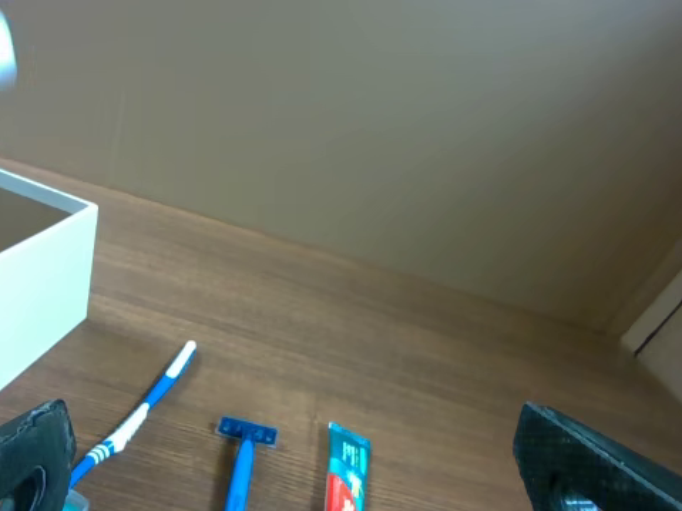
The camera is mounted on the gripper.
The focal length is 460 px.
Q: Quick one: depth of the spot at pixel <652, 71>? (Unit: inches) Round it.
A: About 22 inches
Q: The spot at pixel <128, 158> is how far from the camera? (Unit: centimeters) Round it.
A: About 57 centimeters
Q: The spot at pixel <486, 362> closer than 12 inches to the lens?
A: No
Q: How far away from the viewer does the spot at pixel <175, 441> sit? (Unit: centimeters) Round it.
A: About 29 centimeters
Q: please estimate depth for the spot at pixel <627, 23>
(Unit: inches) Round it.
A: About 21 inches
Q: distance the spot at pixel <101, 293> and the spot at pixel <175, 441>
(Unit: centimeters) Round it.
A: About 17 centimeters
